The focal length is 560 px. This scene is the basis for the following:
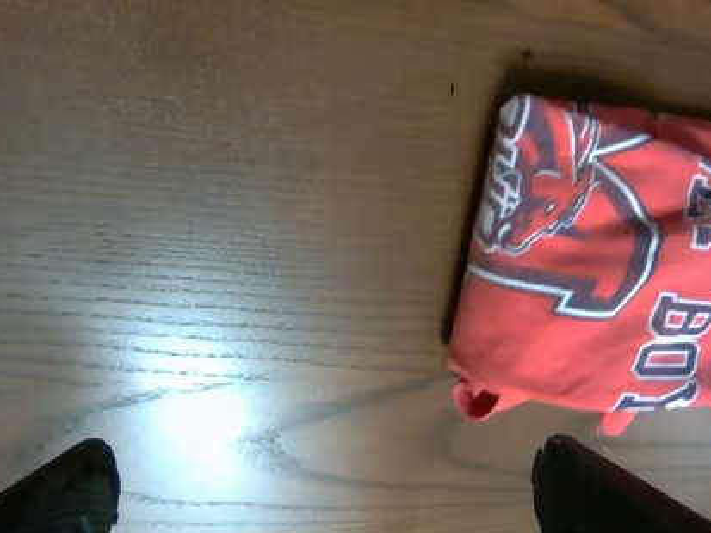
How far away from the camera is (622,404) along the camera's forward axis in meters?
0.284

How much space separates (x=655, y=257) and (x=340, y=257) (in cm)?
14.0

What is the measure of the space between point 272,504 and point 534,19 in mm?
272

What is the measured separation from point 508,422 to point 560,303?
0.340 ft

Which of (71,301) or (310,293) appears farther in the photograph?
(310,293)

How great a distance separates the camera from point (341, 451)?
0.299m

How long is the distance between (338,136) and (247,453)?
0.163 m

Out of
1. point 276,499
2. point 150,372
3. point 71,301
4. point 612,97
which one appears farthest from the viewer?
point 276,499

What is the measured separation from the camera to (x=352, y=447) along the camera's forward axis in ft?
0.986

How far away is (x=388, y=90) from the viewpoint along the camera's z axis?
0.786ft

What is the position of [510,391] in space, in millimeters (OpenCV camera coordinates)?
(73, 59, 270)

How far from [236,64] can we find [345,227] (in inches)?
3.29

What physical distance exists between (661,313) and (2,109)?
291mm

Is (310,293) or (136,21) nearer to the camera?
(136,21)

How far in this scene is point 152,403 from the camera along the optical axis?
0.838 feet

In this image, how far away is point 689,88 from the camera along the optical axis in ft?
0.947

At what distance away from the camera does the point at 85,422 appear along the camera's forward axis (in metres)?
0.248

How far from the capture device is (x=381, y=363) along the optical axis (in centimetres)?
28.7

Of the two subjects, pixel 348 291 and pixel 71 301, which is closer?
pixel 71 301

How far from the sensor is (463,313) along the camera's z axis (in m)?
0.271

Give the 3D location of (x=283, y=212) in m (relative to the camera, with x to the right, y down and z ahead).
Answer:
(-0.032, -0.024, 0.244)

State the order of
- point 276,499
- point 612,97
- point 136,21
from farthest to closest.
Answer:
point 276,499, point 612,97, point 136,21

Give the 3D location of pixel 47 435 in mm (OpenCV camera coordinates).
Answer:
(-140, 77, 245)
